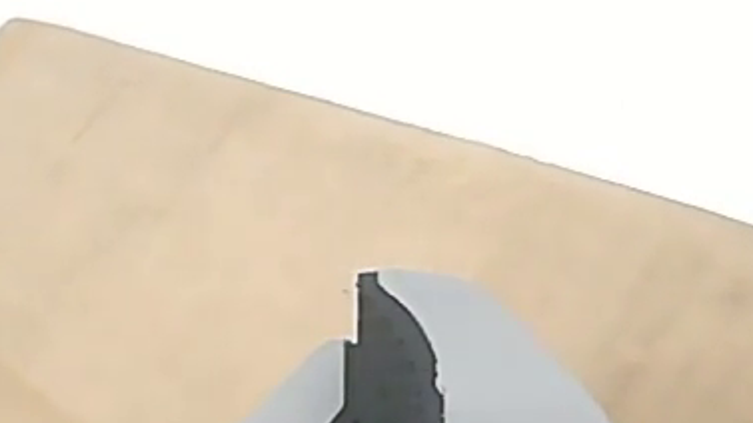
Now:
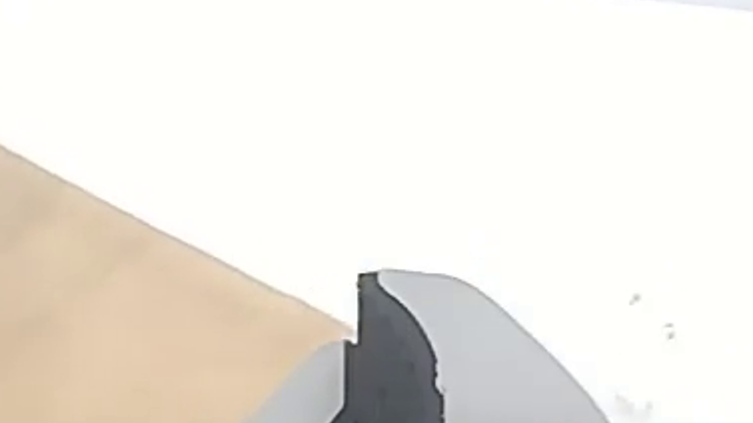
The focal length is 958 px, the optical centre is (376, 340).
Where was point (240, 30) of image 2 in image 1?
out of view
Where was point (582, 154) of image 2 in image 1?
out of view
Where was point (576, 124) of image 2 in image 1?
out of view
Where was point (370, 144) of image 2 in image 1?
out of view
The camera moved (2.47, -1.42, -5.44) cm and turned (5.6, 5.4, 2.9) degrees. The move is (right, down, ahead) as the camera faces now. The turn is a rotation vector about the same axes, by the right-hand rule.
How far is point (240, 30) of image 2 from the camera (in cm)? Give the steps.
Match in image 1: out of view, so can't triangulate
Depth by eye: about 57.1 cm
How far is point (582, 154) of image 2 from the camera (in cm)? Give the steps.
Match in image 1: out of view, so can't triangulate
Depth by eye: about 41.5 cm
